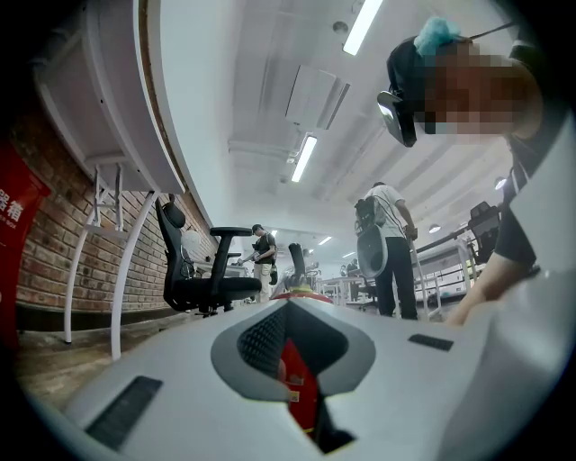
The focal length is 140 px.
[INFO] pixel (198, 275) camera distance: 73 cm
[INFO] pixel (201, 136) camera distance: 121 cm
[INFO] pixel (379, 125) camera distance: 201 cm
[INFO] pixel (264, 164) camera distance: 298 cm
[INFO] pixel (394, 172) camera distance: 298 cm
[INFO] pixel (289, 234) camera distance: 526 cm
